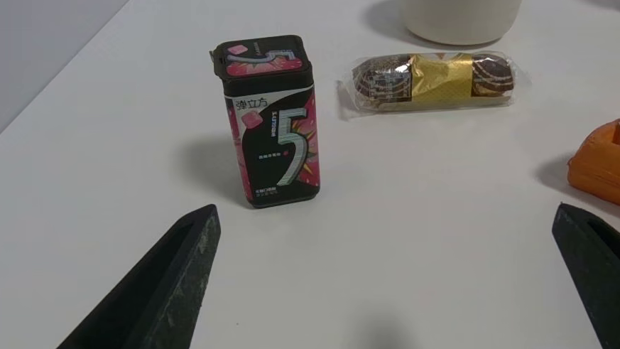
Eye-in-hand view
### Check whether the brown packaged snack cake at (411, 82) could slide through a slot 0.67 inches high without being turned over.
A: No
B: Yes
A

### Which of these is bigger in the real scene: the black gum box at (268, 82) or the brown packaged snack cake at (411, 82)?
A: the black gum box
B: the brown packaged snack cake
B

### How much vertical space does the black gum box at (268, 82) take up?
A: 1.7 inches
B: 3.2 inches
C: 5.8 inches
B

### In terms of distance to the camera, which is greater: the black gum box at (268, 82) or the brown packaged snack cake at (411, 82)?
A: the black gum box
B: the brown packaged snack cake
B

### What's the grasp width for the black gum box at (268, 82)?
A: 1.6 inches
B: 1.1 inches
A

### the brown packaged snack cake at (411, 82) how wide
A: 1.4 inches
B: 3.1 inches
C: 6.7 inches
A

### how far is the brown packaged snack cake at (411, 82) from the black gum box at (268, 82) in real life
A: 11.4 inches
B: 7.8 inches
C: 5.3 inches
C

